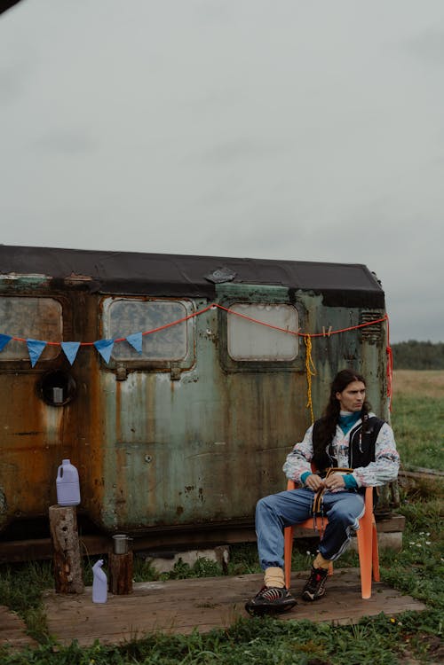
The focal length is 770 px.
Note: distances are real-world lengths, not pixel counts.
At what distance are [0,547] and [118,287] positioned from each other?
2.16 m

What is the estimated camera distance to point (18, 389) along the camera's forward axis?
5.86 m

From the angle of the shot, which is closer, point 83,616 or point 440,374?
point 83,616

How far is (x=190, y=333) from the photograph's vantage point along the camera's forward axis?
633 centimetres

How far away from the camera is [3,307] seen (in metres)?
5.86

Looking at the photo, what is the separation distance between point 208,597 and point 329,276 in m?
3.13

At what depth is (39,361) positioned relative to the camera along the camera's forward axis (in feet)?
19.4

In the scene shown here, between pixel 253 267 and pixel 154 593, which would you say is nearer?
pixel 154 593

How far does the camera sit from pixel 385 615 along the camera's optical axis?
182 inches

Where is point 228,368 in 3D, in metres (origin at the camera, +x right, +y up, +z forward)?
(0.06, -0.30, 6.43)

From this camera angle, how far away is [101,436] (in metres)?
6.02

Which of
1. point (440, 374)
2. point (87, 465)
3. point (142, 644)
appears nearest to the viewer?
point (142, 644)

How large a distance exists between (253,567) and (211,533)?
464 millimetres

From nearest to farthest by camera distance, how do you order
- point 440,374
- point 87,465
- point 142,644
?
1. point 142,644
2. point 87,465
3. point 440,374

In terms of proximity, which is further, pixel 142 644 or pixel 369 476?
pixel 369 476

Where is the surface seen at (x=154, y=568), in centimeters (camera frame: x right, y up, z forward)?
(-53, -185, 606)

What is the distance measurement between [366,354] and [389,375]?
1.18ft

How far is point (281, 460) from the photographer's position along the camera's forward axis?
6566 mm

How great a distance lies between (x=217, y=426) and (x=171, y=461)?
1.56ft

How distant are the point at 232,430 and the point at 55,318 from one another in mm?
1711

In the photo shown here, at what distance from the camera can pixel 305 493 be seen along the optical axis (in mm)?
5195

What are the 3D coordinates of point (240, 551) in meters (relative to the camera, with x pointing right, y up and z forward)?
(0.15, -1.84, 6.49)

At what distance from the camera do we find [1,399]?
5816 millimetres
